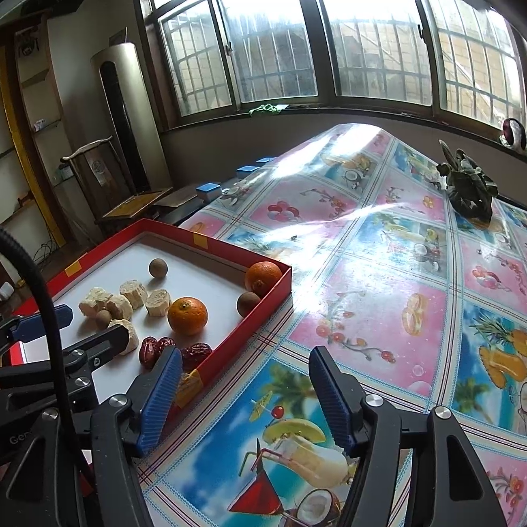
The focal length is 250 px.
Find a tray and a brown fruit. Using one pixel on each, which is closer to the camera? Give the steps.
Tray: at (206, 268), depth ≈ 28.0 cm
Brown fruit: at (247, 300), depth ≈ 20.5 cm
Compare the depths: 20.5 < 28.0
Answer: brown fruit
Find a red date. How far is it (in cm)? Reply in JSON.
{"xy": [193, 355], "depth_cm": 17.7}
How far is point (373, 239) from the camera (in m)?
0.28
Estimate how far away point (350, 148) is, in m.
0.41
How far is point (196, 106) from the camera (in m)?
1.66
